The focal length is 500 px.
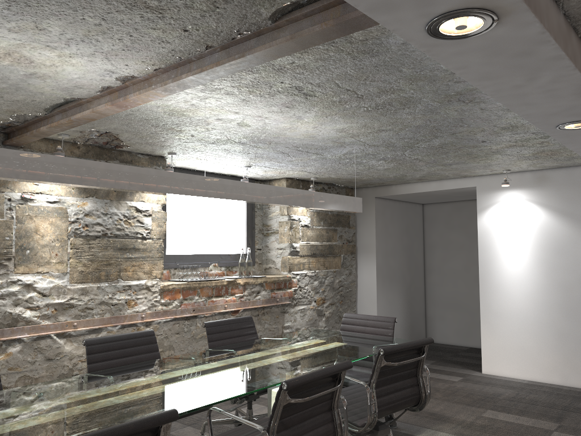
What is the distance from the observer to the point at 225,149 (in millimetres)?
4024

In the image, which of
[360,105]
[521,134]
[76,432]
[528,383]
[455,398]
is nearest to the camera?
[76,432]

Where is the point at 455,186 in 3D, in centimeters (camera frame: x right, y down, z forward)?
(188, -36, 573)

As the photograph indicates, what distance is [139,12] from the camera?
66.9 inches

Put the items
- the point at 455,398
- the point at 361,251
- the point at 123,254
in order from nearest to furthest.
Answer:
the point at 123,254 → the point at 455,398 → the point at 361,251

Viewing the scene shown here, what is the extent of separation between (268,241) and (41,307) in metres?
2.69

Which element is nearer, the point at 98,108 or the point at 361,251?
the point at 98,108

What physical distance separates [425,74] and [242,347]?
2032 millimetres

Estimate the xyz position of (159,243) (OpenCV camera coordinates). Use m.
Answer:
(-1.11, 0.21, 4.24)

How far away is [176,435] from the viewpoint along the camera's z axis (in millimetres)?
3672

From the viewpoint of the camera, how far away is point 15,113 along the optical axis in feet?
9.59

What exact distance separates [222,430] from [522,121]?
9.92 ft

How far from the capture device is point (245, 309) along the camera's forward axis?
494cm

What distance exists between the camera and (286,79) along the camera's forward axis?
7.82ft

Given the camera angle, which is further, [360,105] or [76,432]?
[360,105]

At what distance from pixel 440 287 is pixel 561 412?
315 centimetres

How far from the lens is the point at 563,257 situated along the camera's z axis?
498cm

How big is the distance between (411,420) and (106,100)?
3.21 metres

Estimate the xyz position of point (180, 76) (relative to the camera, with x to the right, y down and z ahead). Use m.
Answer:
(-0.46, -0.60, 2.12)

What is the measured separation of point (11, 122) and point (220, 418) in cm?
266

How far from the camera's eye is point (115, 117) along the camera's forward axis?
119 inches

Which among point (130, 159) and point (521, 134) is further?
point (130, 159)

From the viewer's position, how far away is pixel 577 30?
6.14ft
